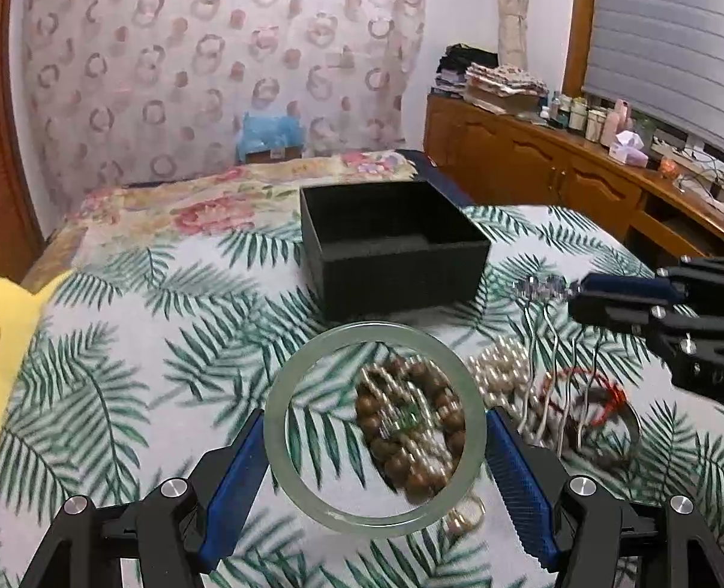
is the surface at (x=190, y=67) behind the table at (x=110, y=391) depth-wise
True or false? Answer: True
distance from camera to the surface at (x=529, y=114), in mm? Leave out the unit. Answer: 1559
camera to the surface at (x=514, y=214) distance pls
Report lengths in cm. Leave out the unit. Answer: 44.4
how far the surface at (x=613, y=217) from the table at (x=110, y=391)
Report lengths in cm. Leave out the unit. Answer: 148.0
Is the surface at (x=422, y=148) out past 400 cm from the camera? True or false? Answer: False
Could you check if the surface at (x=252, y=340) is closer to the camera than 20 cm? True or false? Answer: False
